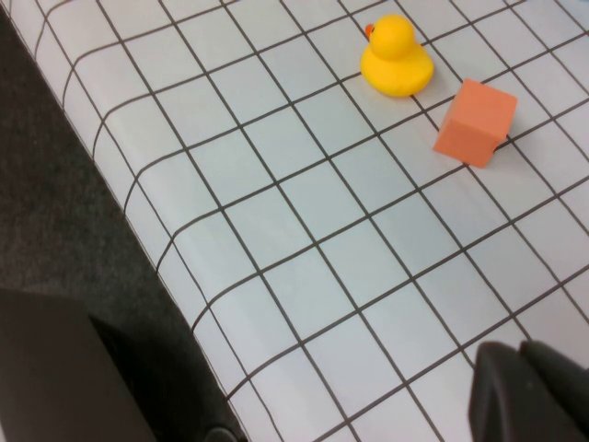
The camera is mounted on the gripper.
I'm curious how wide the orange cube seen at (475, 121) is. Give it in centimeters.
roughly 3.9 centimeters
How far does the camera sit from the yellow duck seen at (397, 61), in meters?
roughly 0.379 meters
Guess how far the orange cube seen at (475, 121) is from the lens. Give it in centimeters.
roughly 35.1 centimeters
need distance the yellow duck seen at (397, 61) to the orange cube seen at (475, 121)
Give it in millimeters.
roughly 69 millimeters
